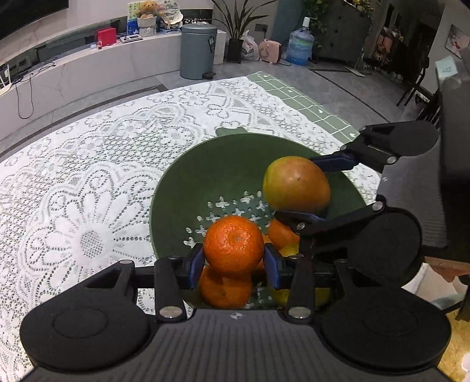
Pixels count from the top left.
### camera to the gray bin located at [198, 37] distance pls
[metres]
About 1.143 metres from the camera.

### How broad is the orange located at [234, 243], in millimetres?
Looks like 39 millimetres.

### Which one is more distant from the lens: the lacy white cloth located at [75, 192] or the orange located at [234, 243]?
Probably the lacy white cloth.

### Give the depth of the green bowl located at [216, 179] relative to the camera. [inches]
It's about 9.6 inches away.

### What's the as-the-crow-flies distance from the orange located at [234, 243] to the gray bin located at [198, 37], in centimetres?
Looks like 148.9 centimetres.

